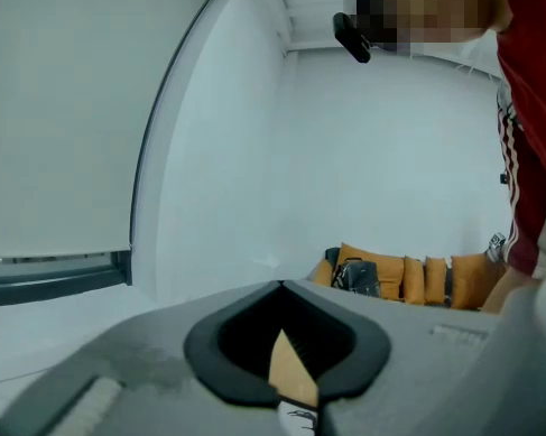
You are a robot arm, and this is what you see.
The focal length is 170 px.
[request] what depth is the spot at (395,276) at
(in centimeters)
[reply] Approximately 109.4cm.
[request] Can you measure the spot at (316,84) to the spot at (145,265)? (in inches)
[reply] Approximately 81.5in.
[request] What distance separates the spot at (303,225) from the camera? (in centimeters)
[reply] Approximately 153.3cm.
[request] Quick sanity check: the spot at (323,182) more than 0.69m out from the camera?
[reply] Yes.
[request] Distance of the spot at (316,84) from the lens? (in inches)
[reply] Approximately 55.0in.
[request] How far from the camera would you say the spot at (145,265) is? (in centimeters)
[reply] Approximately 73.6cm.
